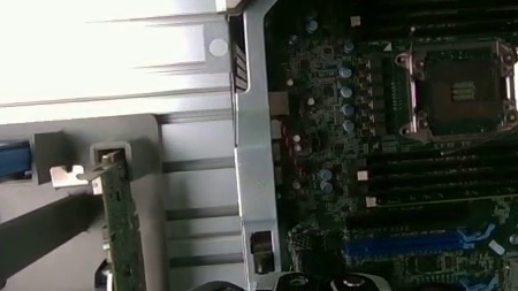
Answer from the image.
Query: What's the CPU socket near (x=462, y=83)'s width in inches?
Result: 3.2
Query: how far apart the CPU socket near (x=462, y=83) and the motherboard near (x=455, y=113)
[inches]
Result: 0.9
Query: How far does the motherboard near (x=455, y=113) lie from the point of view of this shot in inches?
Result: 13.9
